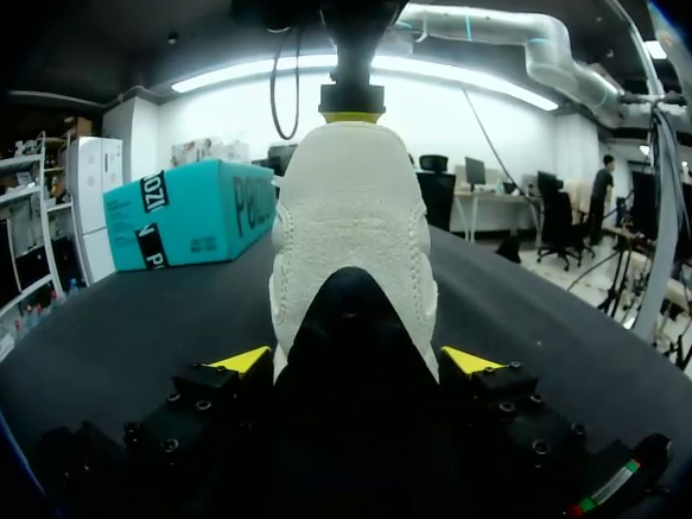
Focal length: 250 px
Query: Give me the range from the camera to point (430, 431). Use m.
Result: 0.08 m
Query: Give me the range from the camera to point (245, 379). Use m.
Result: 0.07 m
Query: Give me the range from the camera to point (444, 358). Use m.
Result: 0.09 m
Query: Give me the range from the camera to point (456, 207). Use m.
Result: 3.10 m
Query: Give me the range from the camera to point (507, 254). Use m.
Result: 2.38 m
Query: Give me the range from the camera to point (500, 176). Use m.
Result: 3.19 m
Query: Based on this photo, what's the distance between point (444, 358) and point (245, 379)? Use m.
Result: 0.08 m
